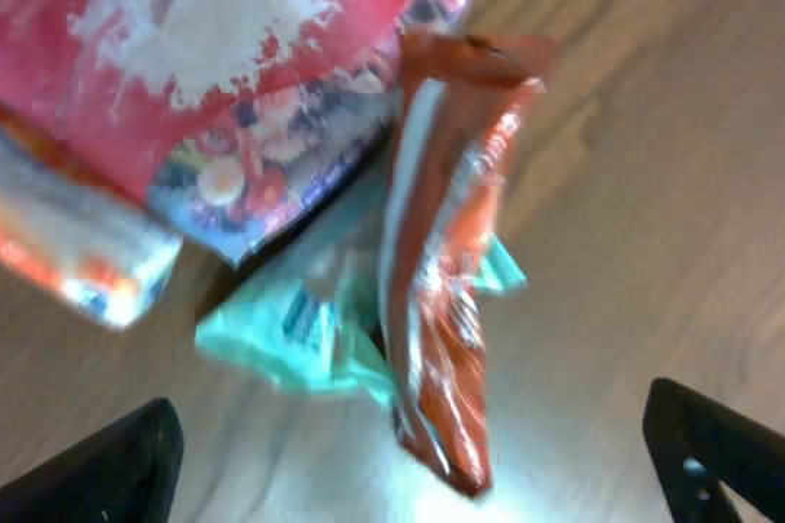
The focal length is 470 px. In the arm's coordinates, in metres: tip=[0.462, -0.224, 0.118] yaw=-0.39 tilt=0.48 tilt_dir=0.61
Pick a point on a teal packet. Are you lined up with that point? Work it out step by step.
Teal packet: pixel (303, 327)
Going straight down, the gripper lands at: (343, 353)
Offset right in the picture ≈ -0.013 m
Offset up in the picture ≈ 0.009 m
Picture right, in the arm's axes = (cos(yaw), sin(yaw)) = (cos(-0.39), sin(-0.39)) = (0.925, -0.380)
Picture up, in the arm's axes = (-sin(yaw), cos(yaw)) = (0.380, 0.925)
Move = offset right × picture right + offset up × picture up = -0.013 × (0.925, -0.380) + 0.009 × (0.380, 0.925) = (-0.009, 0.013) m
Goal = tip + move = (0.462, -0.224) + (-0.009, 0.013) = (0.453, -0.211) m
Length of the move = √((-0.009)² + 0.013²) = 0.016 m
Lined up (within 0.02 m)? 0.016 < 0.02, so yes
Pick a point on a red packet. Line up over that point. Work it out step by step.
Red packet: pixel (215, 87)
Going straight down, the gripper lands at: (343, 353)
Offset right in the picture ≈ -0.039 m
Offset up in the picture ≈ 0.082 m
Picture right, in the arm's axes = (cos(yaw), sin(yaw)) = (cos(-0.39), sin(-0.39)) = (0.925, -0.380)
Picture up, in the arm's axes = (-sin(yaw), cos(yaw)) = (0.380, 0.925)
Move = offset right × picture right + offset up × picture up = -0.039 × (0.925, -0.380) + 0.082 × (0.380, 0.925) = (-0.005, 0.091) m
Goal = tip + move = (0.462, -0.224) + (-0.005, 0.091) = (0.457, -0.133) m
Length of the move = √((-0.005)² + 0.091²) = 0.091 m
Lined up before the move (within 0.02 m)? 0.091 ≥ 0.02, so no
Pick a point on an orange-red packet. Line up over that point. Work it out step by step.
Orange-red packet: pixel (439, 291)
Going straight down, the gripper lands at: (343, 353)
Offset right in the picture ≈ 0.029 m
Offset up in the picture ≈ 0.023 m
Picture right, in the arm's axes = (cos(yaw), sin(yaw)) = (cos(-0.39), sin(-0.39)) = (0.925, -0.380)
Picture up, in the arm's axes = (-sin(yaw), cos(yaw)) = (0.380, 0.925)
Move = offset right × picture right + offset up × picture up = 0.029 × (0.925, -0.380) + 0.023 × (0.380, 0.925) = (0.036, 0.010) m
Goal = tip + move = (0.462, -0.224) + (0.036, 0.010) = (0.498, -0.214) m
Length of the move = √(0.036² + 0.010²) = 0.037 m
Lined up before the move (within 0.02 m)? 0.037 ≥ 0.02, so no
